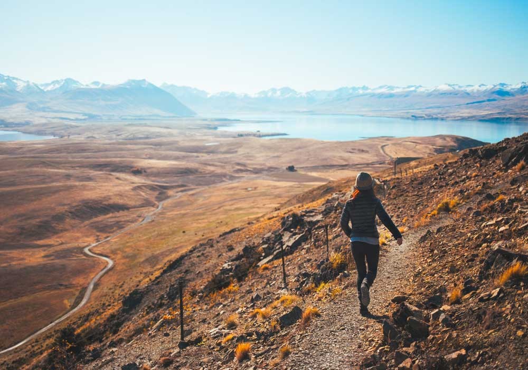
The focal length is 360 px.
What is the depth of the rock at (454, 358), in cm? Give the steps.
Opposite edges: (444, 360), (467, 352)
Actual span ≈ 40.0 cm
Apparent span = sqrt((467 - 444)^2 + (360 - 352)^2) = 24 px
Depth = focal length * actual span / apparent span = 360 * 40.0 / 24 = 600.0 cm
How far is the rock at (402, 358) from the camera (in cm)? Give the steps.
Opposite edges: (394, 365), (408, 354)
Actual span ≈ 31.2 cm
Apparent span = sqrt((408 - 394)^2 + (365 - 354)^2) = 18 px
Depth = focal length * actual span / apparent span = 360 * 31.2 / 18 = 624.0 cm
